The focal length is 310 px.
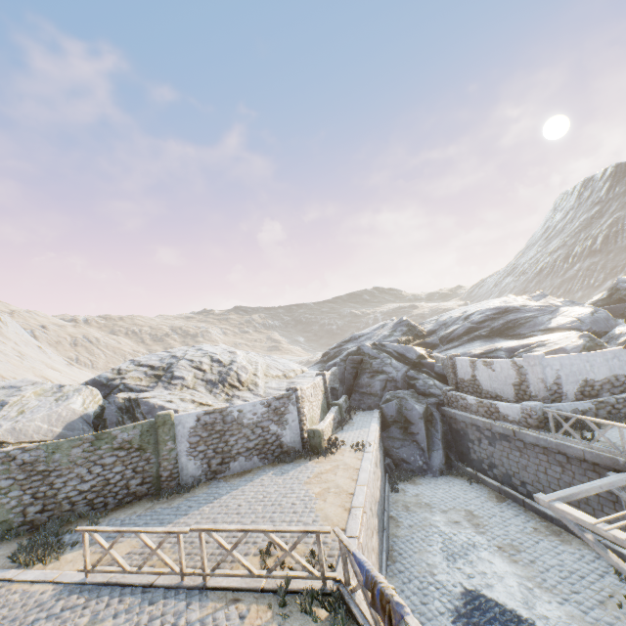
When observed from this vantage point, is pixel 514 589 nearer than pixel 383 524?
Yes

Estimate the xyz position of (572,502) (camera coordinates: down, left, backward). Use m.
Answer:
(7.21, -9.90, -11.93)

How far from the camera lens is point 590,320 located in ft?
79.9

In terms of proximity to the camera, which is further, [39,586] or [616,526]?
[39,586]

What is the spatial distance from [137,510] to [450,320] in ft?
99.9

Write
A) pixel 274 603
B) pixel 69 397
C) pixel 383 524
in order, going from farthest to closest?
pixel 69 397 → pixel 383 524 → pixel 274 603

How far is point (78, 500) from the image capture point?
11961 mm

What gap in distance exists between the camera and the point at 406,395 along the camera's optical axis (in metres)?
20.8

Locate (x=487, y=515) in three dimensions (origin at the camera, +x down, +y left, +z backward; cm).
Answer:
(886, -762, -1366)

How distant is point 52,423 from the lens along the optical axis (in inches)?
566

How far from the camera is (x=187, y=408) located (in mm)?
16109

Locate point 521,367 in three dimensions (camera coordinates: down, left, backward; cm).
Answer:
(263, -1010, -1514)

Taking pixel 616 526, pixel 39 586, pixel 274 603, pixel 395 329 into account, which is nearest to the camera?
pixel 274 603

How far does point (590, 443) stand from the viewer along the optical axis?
11203 millimetres

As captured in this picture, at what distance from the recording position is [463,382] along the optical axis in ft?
64.3

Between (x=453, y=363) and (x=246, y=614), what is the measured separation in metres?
17.7

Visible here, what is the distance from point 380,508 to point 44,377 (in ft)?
163

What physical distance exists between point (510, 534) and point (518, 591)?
2.92m

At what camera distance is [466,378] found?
63.3 ft

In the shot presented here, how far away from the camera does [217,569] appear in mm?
7379

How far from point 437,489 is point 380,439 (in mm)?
3730

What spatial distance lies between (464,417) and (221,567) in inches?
585

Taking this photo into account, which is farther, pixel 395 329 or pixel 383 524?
pixel 395 329
